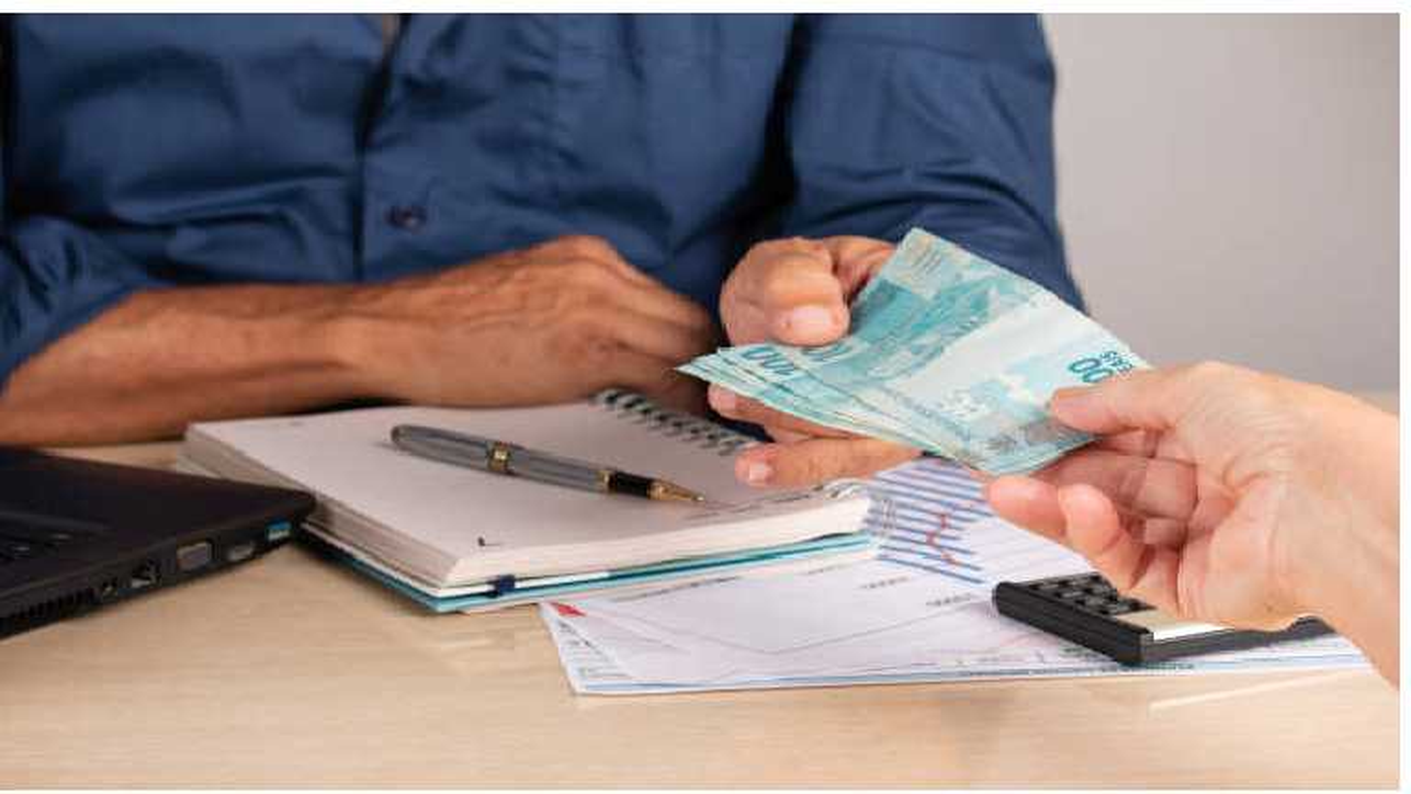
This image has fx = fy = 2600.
Determine whether the banknote located at <939, 362> or the spiral notebook is larger by longest dimension. Tell me briefly.
The spiral notebook is bigger in reality.
is the banknote located at <939, 362> thinner than 140 mm across
Yep
How wide is the pen located at <531, 462>, so I know how far to open the claw, in mm? Tell me briefly.
10 mm
Between the pen located at <531, 462> and the calculator located at <1127, 622>, which is nearer the lens? Tell me briefly.
Looks like the calculator.
How much distance separates the camera from the spiral notebook, in mm? Tell me briefly.
915 mm from the camera.
If I'm looking through this camera, how far away is the banknote located at <939, 362>, in mm? Tell me briefly.
Looks like 885 mm.
